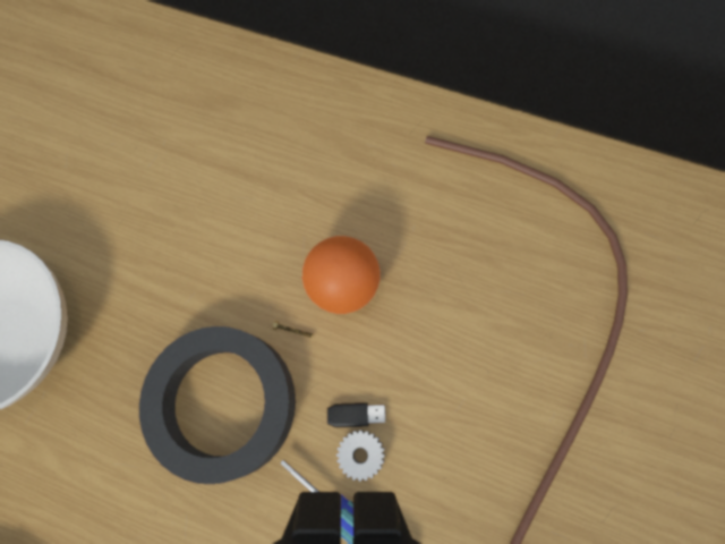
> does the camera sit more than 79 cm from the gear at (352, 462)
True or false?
false
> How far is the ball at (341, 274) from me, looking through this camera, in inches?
16.3 in
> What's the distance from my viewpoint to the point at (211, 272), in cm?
48.4 cm
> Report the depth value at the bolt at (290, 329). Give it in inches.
18.2 in
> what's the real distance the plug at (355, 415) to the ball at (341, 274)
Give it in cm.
10.5 cm
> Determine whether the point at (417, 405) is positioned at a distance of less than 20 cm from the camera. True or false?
false
